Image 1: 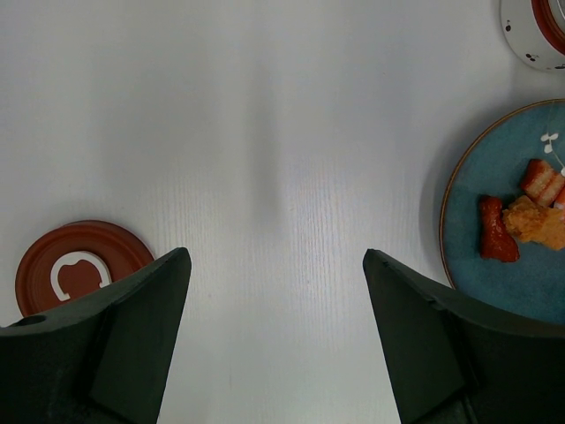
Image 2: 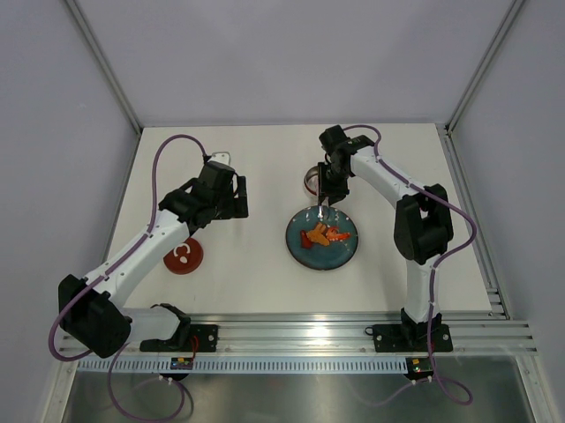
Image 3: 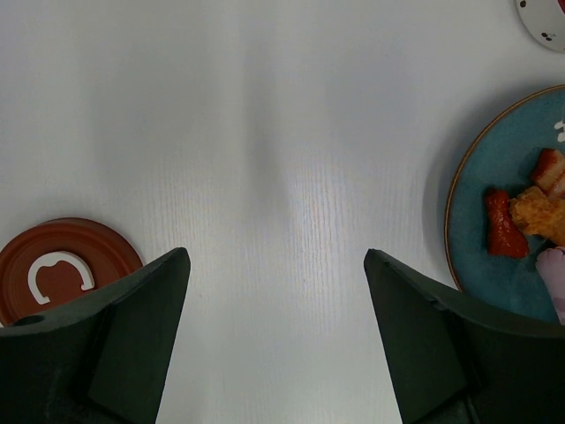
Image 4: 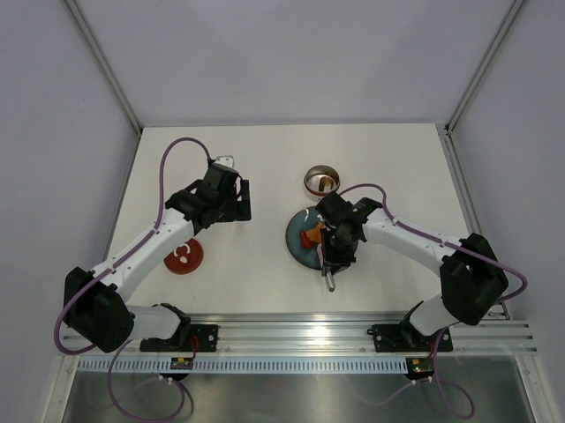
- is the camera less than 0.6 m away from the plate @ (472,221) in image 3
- Yes.
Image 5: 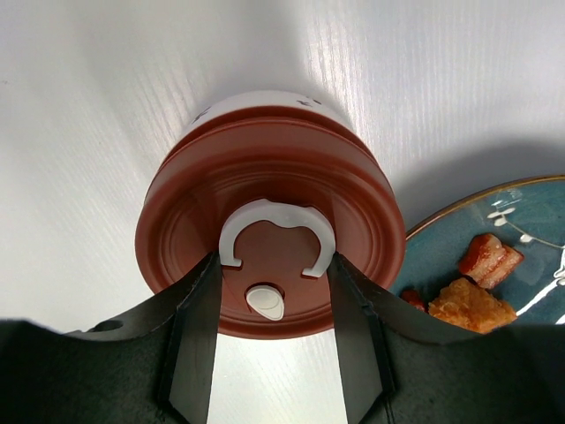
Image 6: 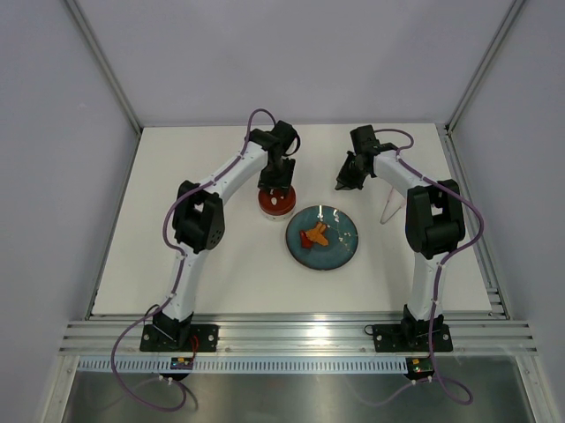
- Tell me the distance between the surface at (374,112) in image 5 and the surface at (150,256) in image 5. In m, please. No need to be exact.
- 0.13 m.
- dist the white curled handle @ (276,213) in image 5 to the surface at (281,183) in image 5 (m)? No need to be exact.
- 0.01 m.
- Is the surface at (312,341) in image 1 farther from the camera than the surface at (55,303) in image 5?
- Yes.
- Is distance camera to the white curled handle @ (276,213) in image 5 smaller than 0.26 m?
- Yes.
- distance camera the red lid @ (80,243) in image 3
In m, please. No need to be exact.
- 0.27 m.
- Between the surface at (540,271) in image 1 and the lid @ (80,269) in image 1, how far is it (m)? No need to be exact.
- 0.42 m.
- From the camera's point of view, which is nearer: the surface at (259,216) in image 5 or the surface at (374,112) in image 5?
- The surface at (259,216) in image 5.
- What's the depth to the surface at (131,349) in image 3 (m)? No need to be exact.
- 0.09 m.
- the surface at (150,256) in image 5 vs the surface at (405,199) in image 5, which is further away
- The surface at (405,199) in image 5.
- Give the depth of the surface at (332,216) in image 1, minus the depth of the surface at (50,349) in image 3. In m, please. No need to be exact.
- 0.25 m.
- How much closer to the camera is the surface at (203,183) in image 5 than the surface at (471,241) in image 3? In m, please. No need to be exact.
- 0.17 m.
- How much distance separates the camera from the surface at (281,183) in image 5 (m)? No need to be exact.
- 0.12 m.
